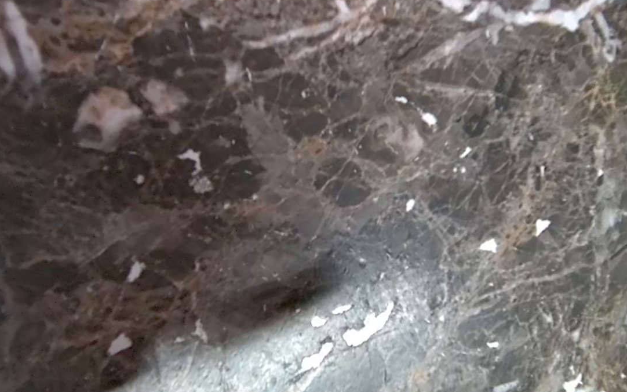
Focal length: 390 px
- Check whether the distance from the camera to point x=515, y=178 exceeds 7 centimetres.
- yes
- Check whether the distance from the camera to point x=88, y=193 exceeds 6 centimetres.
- yes
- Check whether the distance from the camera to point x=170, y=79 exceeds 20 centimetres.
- no
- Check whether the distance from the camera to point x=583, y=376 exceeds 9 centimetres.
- yes
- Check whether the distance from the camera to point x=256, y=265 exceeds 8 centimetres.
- yes
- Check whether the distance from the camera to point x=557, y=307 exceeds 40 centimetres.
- no
